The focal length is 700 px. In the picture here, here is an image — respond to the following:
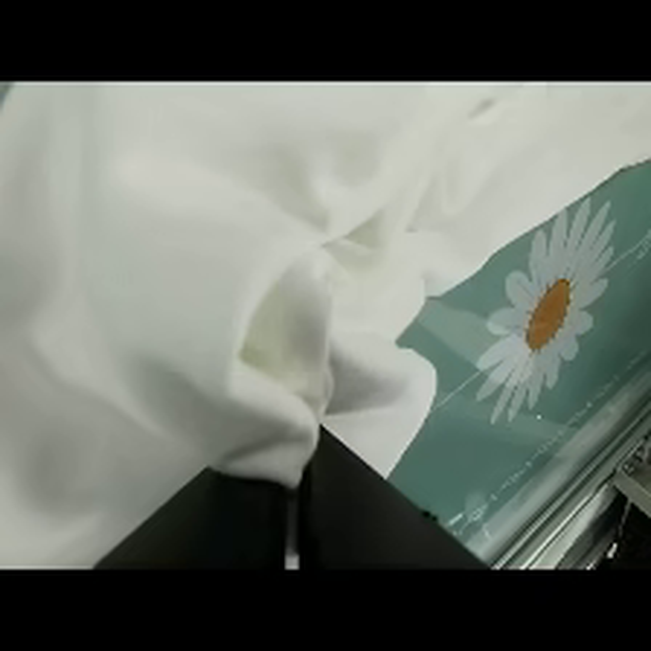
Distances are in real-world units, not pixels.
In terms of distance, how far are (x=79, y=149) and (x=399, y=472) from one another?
21.2 centimetres

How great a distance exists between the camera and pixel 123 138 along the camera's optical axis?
0.506 feet

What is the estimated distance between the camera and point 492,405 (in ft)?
1.155

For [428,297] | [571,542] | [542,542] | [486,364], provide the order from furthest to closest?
[571,542] → [542,542] → [486,364] → [428,297]

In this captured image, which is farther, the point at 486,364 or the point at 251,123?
the point at 486,364

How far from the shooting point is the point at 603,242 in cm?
36.4

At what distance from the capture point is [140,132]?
0.157 m

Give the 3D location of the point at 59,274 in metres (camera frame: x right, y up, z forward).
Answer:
(-0.055, 0.014, 0.156)

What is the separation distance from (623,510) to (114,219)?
0.580 meters

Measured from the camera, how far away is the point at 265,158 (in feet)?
0.580

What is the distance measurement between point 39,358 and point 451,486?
252 millimetres

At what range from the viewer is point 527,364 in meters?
0.361

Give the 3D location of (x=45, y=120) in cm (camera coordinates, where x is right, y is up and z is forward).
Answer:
(-5.2, 4.4, 14.2)

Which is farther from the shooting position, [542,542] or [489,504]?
[542,542]

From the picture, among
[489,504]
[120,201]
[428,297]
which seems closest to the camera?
[120,201]

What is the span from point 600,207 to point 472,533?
19.4 centimetres

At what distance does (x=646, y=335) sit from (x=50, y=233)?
1.445 ft

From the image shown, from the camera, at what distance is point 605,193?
342mm

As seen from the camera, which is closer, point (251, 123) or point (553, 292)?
point (251, 123)

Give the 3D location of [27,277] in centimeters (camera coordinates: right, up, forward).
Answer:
(-6.0, 1.3, 15.2)

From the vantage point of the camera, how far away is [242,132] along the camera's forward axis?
0.567ft

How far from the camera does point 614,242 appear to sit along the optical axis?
375mm

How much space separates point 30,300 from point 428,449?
0.214 metres
